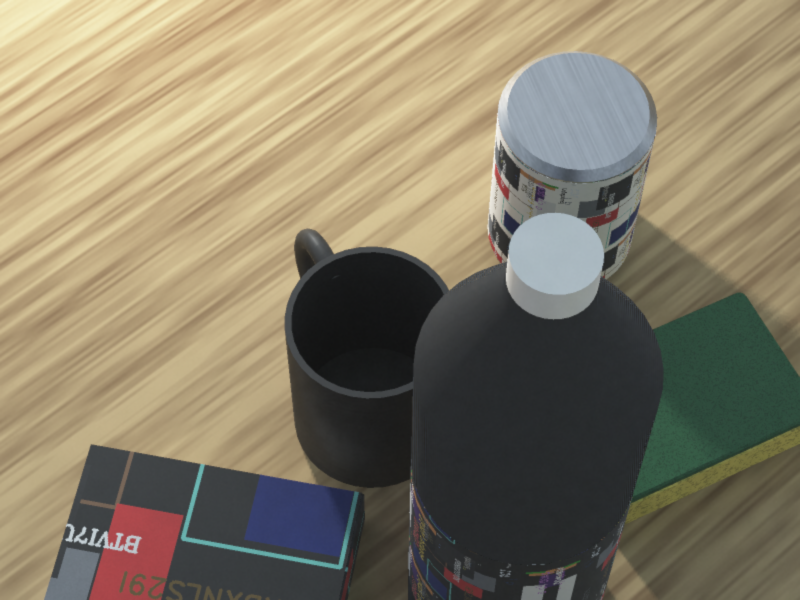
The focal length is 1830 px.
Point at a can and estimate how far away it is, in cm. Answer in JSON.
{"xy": [572, 149], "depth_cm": 83.7}
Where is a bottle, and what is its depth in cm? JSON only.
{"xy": [529, 423], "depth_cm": 61.1}
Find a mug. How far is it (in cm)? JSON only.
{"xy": [356, 349], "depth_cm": 90.6}
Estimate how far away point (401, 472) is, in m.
0.865
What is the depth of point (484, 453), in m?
0.623
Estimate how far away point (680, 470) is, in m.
0.844
